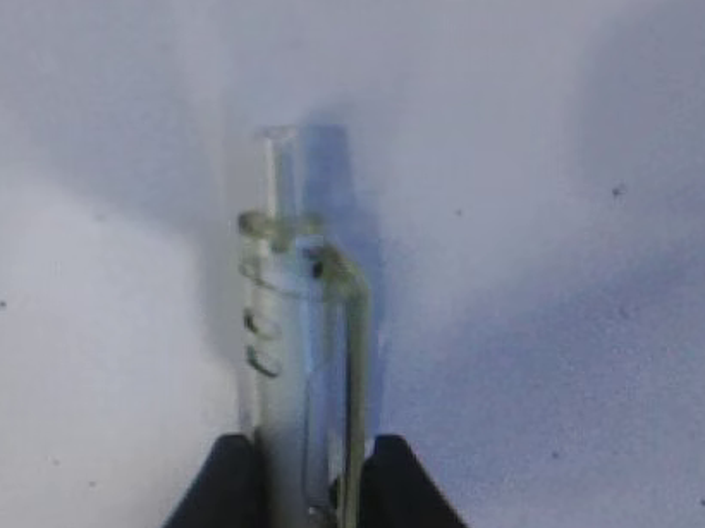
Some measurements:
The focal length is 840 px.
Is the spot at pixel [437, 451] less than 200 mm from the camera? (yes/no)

Yes

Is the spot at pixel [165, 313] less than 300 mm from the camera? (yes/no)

Yes

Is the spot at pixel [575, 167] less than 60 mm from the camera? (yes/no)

No

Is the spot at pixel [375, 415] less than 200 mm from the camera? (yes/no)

Yes

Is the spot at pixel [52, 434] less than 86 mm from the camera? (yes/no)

No

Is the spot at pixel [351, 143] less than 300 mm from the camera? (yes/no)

Yes

